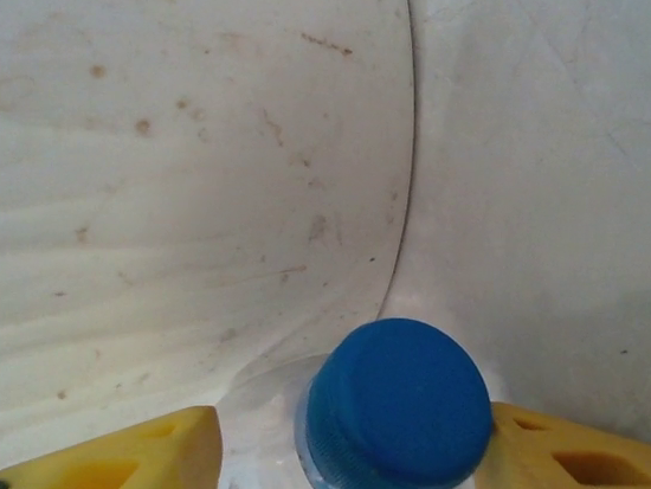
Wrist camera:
For my depth test, please say which of the spot at pixel (x=321, y=419) and the spot at pixel (x=311, y=236) is the farther object. spot at pixel (x=311, y=236)
Tell me how far into the scene the spot at pixel (x=553, y=235) sits, measured from the camera. Give it in cm. Digits only. 8.2
Please report the distance between the lens and the spot at pixel (x=42, y=290). Give it in cm. Digits only. 7.9
Using depth, how far is the spot at pixel (x=25, y=127) from the spot at pixel (x=311, y=236)? Give it in cm. Digits only. 5.5
The spot at pixel (x=553, y=235) and the spot at pixel (x=42, y=290): distance? Give it in cm. Digits only. 8.9
At what distance from the camera does the spot at pixel (x=146, y=111) appear? Give it in cm. Digits only. 7.9
So is the spot at pixel (x=539, y=288) further from the camera than 20 centimeters, would you say? Yes or no? no
Please tell me the depth of the spot at pixel (x=25, y=127) as seen from the camera. Give it in cm. Digits only. 7.0
